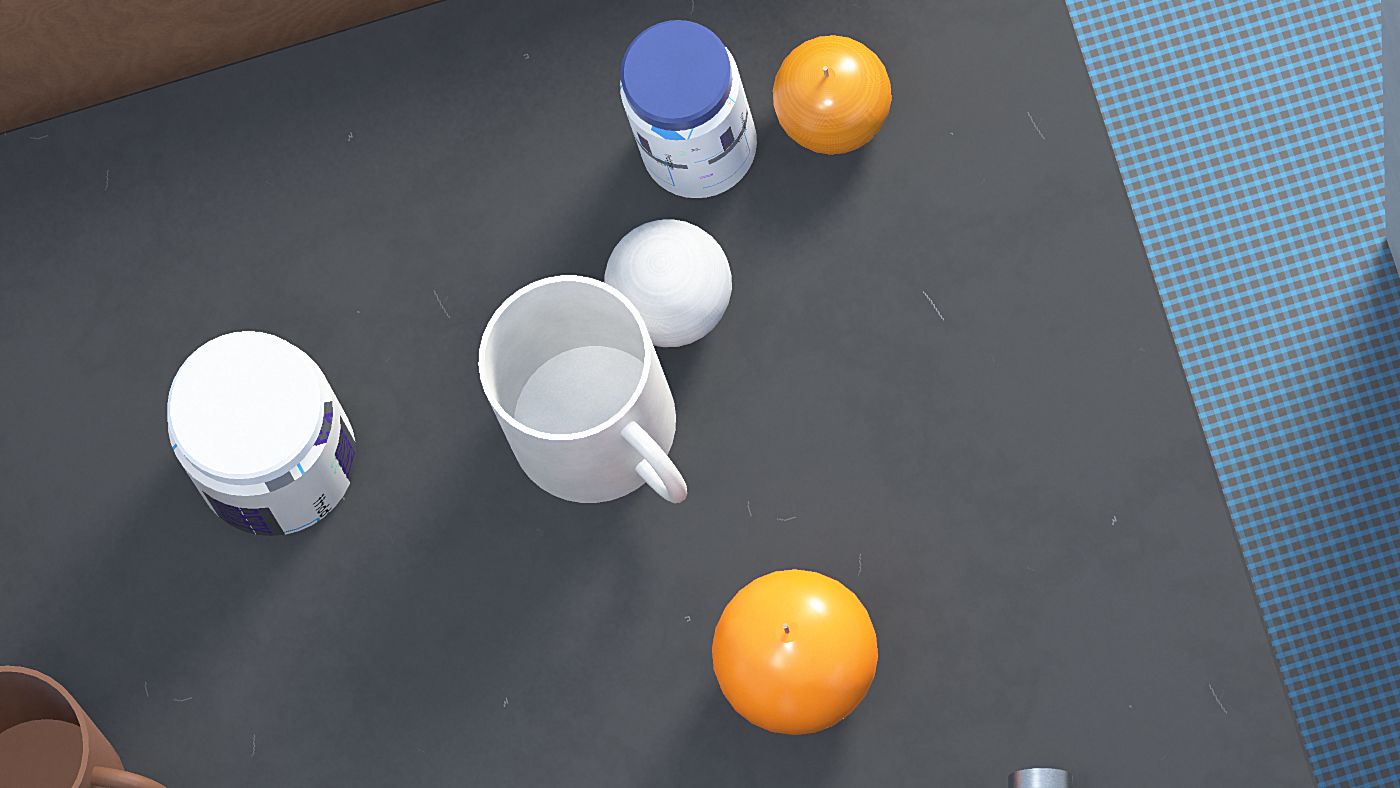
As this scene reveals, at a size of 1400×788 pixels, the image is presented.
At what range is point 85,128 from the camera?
3.251 meters

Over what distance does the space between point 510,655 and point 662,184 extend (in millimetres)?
265

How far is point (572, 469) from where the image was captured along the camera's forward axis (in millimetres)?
3097

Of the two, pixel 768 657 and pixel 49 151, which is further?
pixel 49 151

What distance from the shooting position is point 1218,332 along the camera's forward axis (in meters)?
4.047

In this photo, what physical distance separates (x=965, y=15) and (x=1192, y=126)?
0.903 m

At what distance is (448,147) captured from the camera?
3.223 meters

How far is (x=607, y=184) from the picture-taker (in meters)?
3.206

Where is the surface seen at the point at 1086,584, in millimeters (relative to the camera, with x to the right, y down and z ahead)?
(199, 98, 3107)

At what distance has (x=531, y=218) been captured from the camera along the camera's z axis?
10.516 ft

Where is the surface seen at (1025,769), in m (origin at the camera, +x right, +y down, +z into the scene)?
(0.164, 0.190, 3.048)

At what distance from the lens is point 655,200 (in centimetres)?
320.0

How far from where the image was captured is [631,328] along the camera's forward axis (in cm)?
311.1

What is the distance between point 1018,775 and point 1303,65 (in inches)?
45.52

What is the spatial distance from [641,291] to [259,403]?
206 mm
